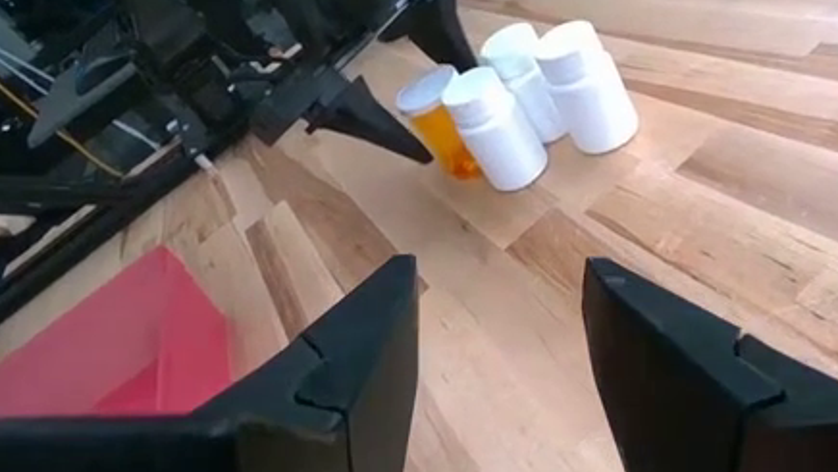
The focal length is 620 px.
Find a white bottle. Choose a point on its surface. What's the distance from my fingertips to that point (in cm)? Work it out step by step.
Where the fingertips would meet: at (509, 276), depth ~ 10.9 cm
White bottle: at (492, 124), depth ~ 36.1 cm
Ahead = object depth - fingertip depth = 36.1 - 10.9 = 25.2 cm
Right of the fingertips ~ 1.5 cm
Down from the fingertips ~ -4.5 cm
Total distance = sqrt(ahead**2 + right**2 + down**2) = sqrt(25.2**2 + 1.5**2 + (-4.5)**2) = 25.6 cm
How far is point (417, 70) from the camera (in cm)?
61.7
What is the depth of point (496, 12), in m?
0.620
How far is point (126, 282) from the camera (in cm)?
42.8
